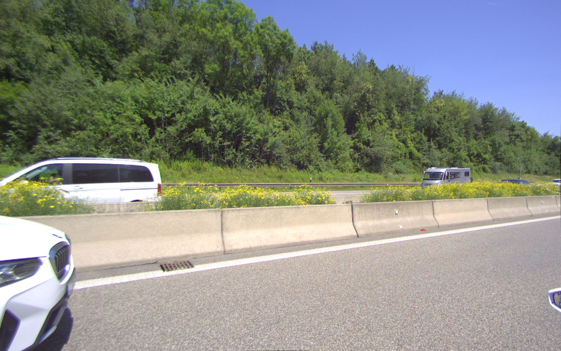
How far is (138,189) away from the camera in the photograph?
8640mm

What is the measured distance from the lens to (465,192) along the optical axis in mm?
10774

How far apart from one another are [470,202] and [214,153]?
26.8 meters

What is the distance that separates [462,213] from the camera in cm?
1012

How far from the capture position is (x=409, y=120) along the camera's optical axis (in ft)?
211

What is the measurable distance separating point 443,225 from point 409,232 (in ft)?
5.90

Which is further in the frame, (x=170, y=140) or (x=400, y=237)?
(x=170, y=140)

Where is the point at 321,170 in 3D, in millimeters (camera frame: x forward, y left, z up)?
(38832, -5234, 871)

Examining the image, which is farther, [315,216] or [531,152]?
[531,152]

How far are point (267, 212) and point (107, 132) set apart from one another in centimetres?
2631

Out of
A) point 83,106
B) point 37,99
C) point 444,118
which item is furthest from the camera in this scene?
point 444,118

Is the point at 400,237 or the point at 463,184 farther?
the point at 463,184

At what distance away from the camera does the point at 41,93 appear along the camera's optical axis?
24.5 metres

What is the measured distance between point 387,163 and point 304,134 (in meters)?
14.8

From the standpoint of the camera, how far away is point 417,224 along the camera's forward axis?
8574 mm

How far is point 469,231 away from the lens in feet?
26.4

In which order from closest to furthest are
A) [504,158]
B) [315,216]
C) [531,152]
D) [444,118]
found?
[315,216]
[444,118]
[504,158]
[531,152]

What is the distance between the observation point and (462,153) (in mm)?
67244

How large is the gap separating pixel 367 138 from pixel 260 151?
62.7 feet

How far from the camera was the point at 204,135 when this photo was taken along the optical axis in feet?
101

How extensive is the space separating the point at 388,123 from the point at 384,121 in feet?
5.19

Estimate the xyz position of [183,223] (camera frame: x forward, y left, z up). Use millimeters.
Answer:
(5287, 1819, -803)

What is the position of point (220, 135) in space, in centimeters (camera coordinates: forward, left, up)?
(3518, 761, 492)
